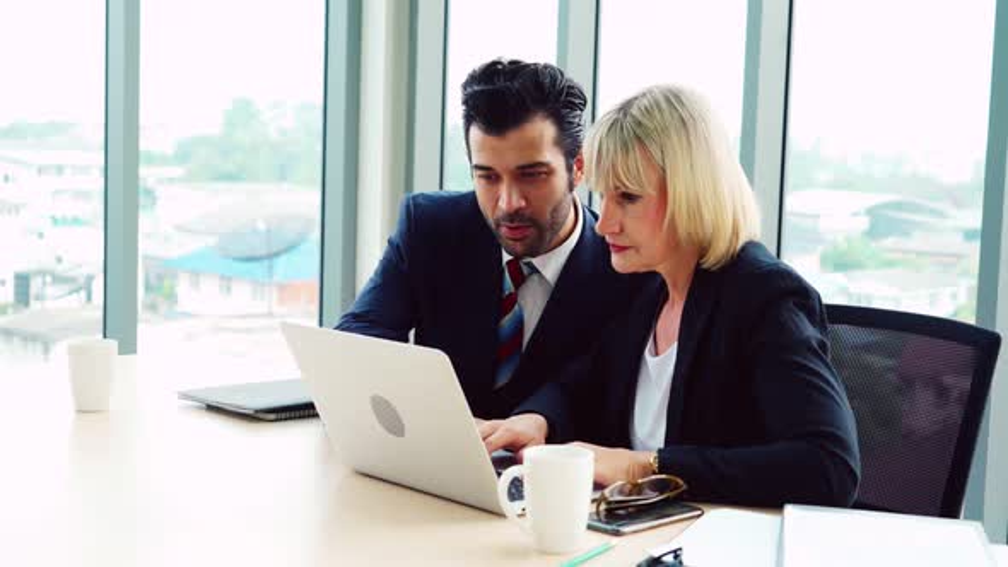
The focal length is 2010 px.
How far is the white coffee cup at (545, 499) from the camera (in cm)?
221.4
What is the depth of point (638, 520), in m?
2.325
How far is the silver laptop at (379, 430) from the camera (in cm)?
240.2
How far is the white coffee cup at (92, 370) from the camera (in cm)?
280.0
